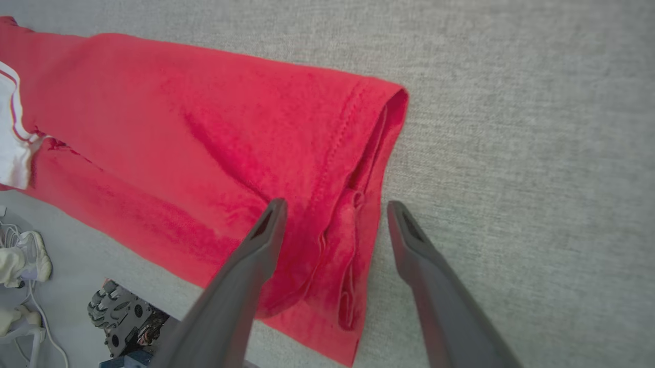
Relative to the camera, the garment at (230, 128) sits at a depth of 13 centimeters.
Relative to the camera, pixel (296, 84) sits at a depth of 12 centimeters.
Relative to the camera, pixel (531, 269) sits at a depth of 10 centimeters.
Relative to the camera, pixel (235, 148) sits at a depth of 13 centimeters.
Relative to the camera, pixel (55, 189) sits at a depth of 20 centimeters.
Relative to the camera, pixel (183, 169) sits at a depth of 14 centimeters.
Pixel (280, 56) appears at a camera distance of 13 centimeters.
